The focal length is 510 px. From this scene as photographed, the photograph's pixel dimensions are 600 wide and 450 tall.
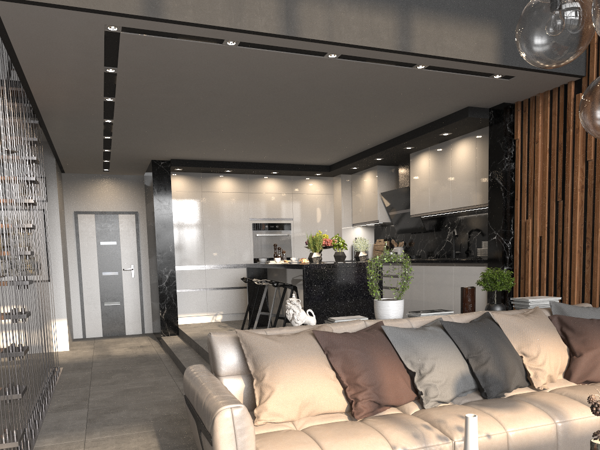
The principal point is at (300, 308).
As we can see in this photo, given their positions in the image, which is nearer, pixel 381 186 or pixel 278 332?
pixel 278 332

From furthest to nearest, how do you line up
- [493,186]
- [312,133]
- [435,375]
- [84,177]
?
[84,177] > [312,133] > [493,186] > [435,375]

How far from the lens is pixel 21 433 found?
10.0ft

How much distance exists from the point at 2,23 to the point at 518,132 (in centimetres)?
428

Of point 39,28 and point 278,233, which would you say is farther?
point 278,233

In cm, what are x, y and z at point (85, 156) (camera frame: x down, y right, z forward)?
(-204, -286, 686)

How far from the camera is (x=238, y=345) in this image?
113 inches

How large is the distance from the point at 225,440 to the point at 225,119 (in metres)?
4.01

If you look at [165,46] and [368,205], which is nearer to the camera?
[165,46]

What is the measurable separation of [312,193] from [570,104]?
4637 mm

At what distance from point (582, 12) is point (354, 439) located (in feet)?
5.93

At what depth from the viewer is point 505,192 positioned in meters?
5.01

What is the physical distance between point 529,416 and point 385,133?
14.1ft

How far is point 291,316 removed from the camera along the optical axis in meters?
3.38

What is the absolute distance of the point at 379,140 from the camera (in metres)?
6.42

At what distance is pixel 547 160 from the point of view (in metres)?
4.63

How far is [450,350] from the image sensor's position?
303 cm

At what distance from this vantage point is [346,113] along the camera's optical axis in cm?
514

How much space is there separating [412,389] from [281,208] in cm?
586

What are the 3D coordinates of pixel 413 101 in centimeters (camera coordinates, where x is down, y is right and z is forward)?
(-194, 107, 481)

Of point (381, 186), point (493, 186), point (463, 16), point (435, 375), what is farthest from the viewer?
point (381, 186)

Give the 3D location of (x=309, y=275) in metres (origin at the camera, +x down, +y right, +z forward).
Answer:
(-0.34, 0.09, 5.20)

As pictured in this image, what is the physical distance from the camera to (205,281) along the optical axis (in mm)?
7981
